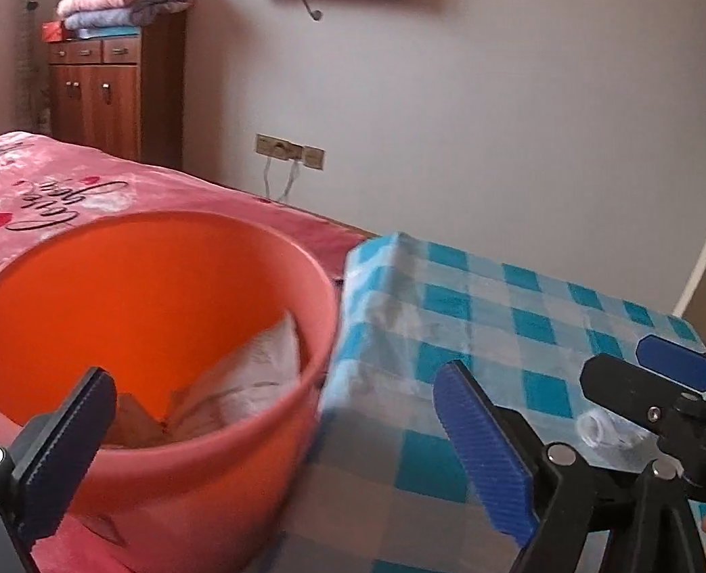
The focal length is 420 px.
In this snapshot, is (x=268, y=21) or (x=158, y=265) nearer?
(x=158, y=265)

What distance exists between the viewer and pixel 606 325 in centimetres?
50.2

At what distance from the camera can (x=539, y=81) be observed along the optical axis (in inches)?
49.42

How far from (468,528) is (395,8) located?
5.246ft

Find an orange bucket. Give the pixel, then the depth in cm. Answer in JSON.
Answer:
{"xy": [145, 327], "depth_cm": 29.3}

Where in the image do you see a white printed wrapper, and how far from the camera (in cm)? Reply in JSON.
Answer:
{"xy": [254, 375], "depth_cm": 25.2}

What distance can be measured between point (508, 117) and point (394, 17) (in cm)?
56.3

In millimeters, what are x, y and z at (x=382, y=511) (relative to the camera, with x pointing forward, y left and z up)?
(248, -25, -149)

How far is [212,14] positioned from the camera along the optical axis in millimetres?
1553

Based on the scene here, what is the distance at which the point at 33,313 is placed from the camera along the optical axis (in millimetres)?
208

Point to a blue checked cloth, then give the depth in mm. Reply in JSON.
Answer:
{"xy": [484, 327], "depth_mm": 447}

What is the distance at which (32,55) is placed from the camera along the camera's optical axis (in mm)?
1656

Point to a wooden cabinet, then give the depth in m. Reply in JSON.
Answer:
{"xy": [118, 84], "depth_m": 1.575}

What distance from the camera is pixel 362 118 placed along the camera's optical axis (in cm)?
157.8

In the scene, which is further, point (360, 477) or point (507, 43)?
point (507, 43)

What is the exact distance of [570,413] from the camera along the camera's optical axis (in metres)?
0.356

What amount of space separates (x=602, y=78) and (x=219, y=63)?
165.5 cm

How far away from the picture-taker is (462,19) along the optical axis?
4.079 ft

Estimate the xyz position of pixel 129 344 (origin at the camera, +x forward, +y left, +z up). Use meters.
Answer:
(0.288, 0.171, -0.048)

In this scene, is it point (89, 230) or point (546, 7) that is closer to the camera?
point (89, 230)

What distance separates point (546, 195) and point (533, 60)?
500 mm
